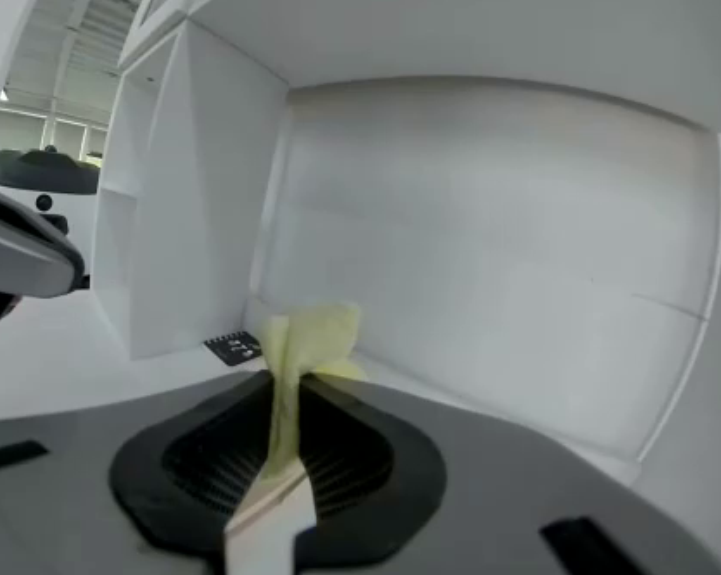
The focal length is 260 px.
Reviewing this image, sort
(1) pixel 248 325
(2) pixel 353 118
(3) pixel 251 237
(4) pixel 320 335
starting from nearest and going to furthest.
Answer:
(4) pixel 320 335, (2) pixel 353 118, (3) pixel 251 237, (1) pixel 248 325

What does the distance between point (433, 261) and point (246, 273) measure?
0.32 meters

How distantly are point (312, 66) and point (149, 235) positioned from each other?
0.36 metres

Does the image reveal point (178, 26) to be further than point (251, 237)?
No

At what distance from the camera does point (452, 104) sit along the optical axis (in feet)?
1.08

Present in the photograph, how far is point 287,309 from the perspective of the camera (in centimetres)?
48.2

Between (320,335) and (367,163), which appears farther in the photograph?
(367,163)

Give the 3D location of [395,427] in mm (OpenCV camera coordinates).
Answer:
(11, 40, 74)

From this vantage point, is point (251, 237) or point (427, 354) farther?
point (251, 237)

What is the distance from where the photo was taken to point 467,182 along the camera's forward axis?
0.34 m

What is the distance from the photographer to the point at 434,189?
0.36 meters

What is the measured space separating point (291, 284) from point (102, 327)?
1.177 feet

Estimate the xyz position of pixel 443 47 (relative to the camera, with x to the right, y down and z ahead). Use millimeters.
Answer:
(122, -284, 248)

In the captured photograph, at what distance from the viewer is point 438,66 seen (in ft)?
0.95

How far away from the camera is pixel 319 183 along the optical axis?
43.3 cm

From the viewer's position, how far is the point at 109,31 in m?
0.95

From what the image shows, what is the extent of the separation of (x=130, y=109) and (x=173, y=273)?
1.272 feet

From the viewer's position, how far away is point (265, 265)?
499 mm

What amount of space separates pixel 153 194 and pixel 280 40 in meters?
0.28

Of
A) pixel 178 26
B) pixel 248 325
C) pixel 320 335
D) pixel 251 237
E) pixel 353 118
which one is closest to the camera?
pixel 320 335

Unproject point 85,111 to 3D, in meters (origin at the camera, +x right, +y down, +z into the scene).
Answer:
(-4.510, -2.955, 2.177)

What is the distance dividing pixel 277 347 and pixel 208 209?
327 millimetres

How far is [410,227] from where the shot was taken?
0.38 m
